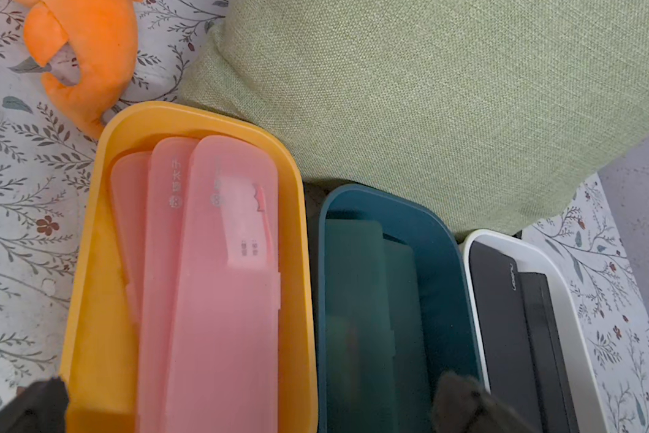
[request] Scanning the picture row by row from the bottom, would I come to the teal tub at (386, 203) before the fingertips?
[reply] No.
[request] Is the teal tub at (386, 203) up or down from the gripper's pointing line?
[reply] Down.
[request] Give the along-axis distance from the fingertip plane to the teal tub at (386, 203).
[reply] 26 cm.
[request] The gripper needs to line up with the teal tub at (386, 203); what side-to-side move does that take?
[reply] Right by 11 cm.
